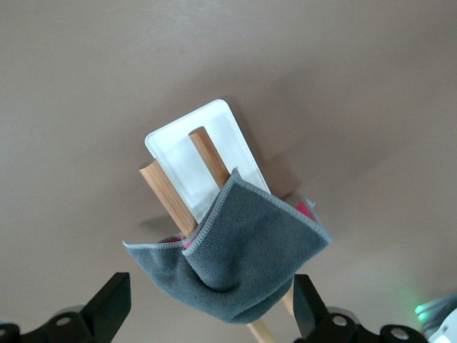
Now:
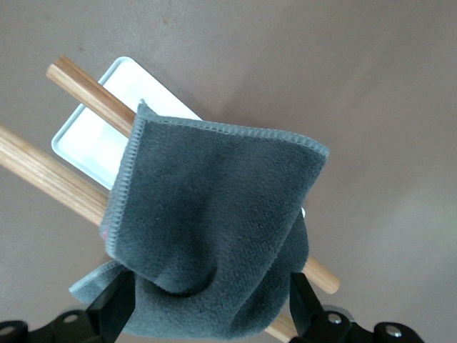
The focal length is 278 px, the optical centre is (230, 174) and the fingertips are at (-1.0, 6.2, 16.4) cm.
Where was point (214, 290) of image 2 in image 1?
[236, 297]
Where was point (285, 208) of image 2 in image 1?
[293, 267]
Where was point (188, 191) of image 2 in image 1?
[241, 233]
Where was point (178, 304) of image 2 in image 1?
[210, 295]
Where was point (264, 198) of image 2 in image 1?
[284, 257]
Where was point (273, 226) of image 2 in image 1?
[282, 275]
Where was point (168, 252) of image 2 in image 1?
[217, 266]
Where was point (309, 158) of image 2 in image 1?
[319, 244]
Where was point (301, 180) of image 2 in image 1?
[309, 254]
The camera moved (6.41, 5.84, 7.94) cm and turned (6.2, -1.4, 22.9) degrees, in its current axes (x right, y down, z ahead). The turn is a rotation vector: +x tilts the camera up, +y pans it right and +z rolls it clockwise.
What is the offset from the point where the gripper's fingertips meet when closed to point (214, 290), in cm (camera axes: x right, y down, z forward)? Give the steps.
Same point in image 1: (236, 297)
Lens distortion: small
Corrected for the turn = (236, 297) rotated by (-6.2, 1.4, -22.9) degrees = (299, 320)
Disparity in x = 299 - 214 = 85 px
Pixels from centre = 299 - 230 = 69 px
Depth = (focal length × move right - pixels from centre × move ahead) / disparity = (278 × 6.41 - 69 × 7.94) / 85 = (1781.98 - 547.86) / 85 = 1234.12 / 85 = 14.5 cm
Right of the camera = (x - centre x) × depth / focal length = (214 - 230) × 14.5 / 278 = -0.8 cm
Down from the camera = (y - centre y) × depth / focal length = (290 - 174) × 14.5 / 278 = 6.1 cm
From the fingertips = (right, down, depth) - fingertips = (-0.8, 6.1, 14.5) - (-1.0, 6.2, 16.4) = (0.2, -0.1, -1.9) cm
Would the fingertips close on that exact spot? yes
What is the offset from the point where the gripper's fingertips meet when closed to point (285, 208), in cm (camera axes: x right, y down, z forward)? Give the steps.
Same point in image 1: (293, 267)
Lens distortion: small
Corrected for the turn = (293, 267) rotated by (-6.2, 1.4, -22.9) degrees = (341, 266)
Disparity in y = 266 - 208 = 58 px
Pixels from centre = 266 - 174 = 92 px
Depth = (focal length × move down - pixels from centre × move ahead) / disparity = (278 × 5.84 - 92 × 7.94) / 58 = (1623.52 - 730.48) / 58 = 893.04 / 58 = 15.4 cm
Right of the camera = (x - centre x) × depth / focal length = (285 - 230) × 15.4 / 278 = 3.0 cm
Down from the camera = (y - centre y) × depth / focal length = (208 - 174) × 15.4 / 278 = 1.9 cm
From the fingertips = (right, down, depth) - fingertips = (3.0, 1.9, 15.4) - (-1.0, 6.2, 16.4) = (4.0, -4.3, -1.0) cm
Would the fingertips close on that exact spot? no
